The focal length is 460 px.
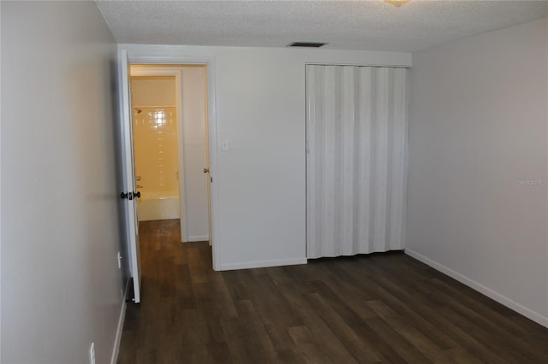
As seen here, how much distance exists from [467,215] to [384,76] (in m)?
1.69

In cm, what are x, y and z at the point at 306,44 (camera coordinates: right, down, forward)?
(30, -128, 423)

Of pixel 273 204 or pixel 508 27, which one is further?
pixel 273 204

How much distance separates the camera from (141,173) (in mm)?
7859

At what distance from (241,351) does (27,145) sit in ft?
7.03

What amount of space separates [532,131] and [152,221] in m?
5.43

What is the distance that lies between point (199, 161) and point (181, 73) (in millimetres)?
1107

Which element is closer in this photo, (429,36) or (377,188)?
(429,36)

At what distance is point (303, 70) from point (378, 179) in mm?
1432

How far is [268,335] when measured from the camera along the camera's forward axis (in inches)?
127

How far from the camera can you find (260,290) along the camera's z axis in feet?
13.3

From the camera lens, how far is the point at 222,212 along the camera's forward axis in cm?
452

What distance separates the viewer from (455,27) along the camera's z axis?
3.55m

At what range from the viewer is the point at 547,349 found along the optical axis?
2.97 metres

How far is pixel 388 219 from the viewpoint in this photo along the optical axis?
5.05 meters

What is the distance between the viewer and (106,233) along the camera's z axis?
2.91 metres

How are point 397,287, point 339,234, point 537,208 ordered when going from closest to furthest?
1. point 537,208
2. point 397,287
3. point 339,234

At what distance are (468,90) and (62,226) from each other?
3525 millimetres

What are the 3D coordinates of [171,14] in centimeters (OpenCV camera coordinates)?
(-69, -112, 306)

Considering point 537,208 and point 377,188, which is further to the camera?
point 377,188

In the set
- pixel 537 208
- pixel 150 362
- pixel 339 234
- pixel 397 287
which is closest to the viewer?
pixel 150 362

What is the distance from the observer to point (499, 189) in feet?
12.2

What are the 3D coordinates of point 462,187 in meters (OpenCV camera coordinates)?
(1.70, 0.05, 4.12)
